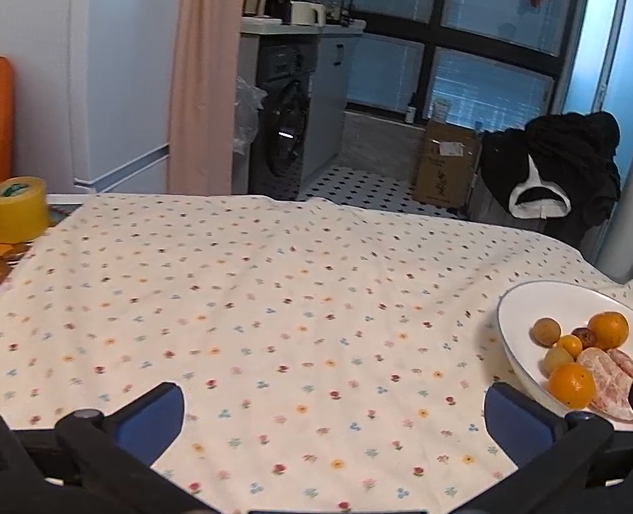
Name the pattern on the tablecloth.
Small multicolored flowers

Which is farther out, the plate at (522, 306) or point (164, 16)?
point (164, 16)

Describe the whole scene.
A gripper reaches over a table covered with a cloth, with a dish of fruit and other food on the right and a roll of tape on the left. Behind the table, a pink curtain hangs beside an area with a front-loading washing machine, a cardboard box and a pile of dark fabric. Large dark-framed windows line the back.

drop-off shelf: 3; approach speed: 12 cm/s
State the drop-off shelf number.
The drop-off shelf is number 3.

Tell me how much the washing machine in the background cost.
Can't tell from the photo.

